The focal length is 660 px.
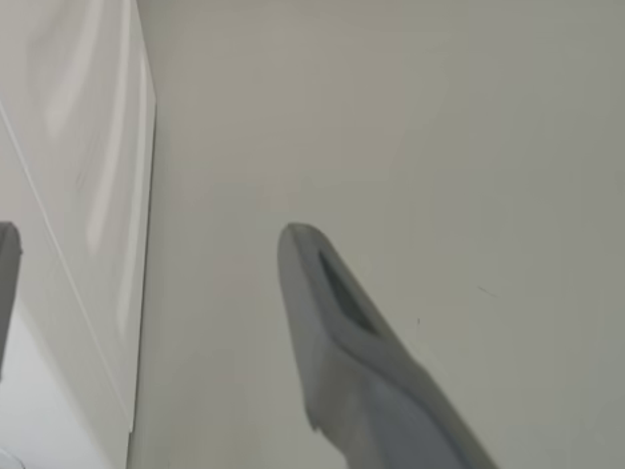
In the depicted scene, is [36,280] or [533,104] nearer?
[36,280]

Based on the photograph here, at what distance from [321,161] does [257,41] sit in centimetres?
20.8

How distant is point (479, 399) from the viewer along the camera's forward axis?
1.714 feet

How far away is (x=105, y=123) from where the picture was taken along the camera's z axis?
430 mm

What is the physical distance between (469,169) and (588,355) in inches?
7.44

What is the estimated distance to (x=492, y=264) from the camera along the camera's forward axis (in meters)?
0.596

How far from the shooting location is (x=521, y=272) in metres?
0.592

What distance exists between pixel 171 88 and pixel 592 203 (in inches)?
16.55

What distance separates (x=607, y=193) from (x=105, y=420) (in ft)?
1.539

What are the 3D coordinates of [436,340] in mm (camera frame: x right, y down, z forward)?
(89, 78, 550)

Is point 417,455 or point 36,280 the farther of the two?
point 36,280

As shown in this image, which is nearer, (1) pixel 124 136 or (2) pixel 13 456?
(2) pixel 13 456

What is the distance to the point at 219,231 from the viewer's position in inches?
24.04

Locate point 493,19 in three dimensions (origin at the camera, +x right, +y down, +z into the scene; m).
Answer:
(0.206, -0.248, 0.800)

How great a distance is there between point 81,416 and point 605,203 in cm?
48.2

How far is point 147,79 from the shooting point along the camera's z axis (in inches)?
25.88

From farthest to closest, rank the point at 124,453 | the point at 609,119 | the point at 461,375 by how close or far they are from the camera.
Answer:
the point at 609,119 > the point at 461,375 > the point at 124,453

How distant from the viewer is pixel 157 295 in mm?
564

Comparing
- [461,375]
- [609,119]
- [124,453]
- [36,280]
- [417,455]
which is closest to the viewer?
[417,455]

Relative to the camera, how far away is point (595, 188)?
2.115 feet

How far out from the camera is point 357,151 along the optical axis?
0.675m

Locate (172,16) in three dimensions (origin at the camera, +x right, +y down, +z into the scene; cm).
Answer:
(-17.5, -28.4, 82.0)

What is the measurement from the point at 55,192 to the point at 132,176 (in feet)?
0.749
